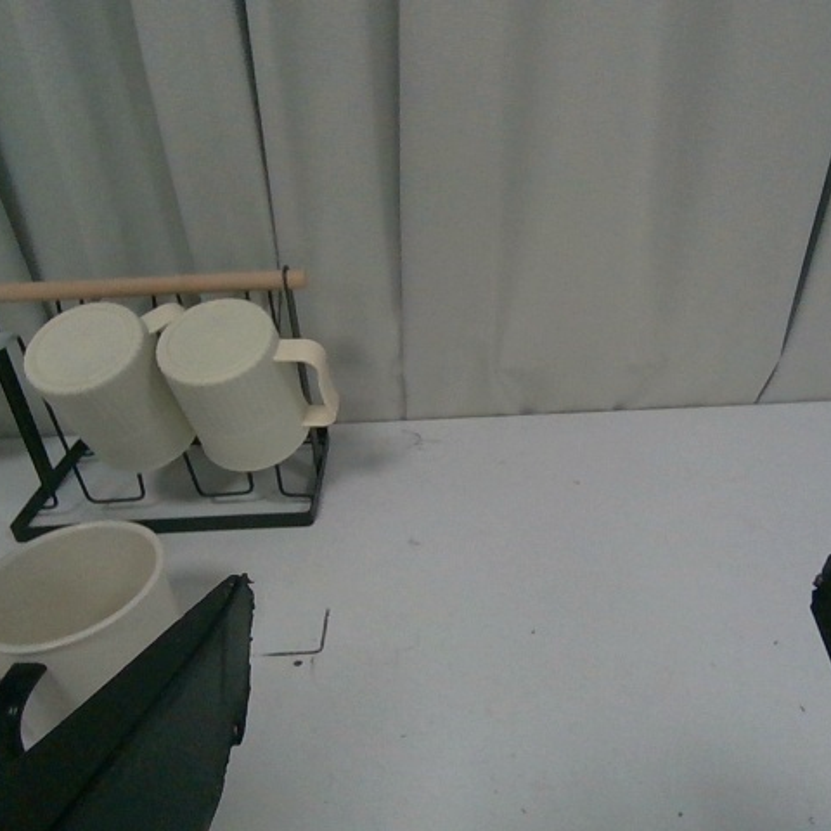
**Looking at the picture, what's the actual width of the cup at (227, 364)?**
9.7cm

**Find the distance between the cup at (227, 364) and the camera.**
42.0cm

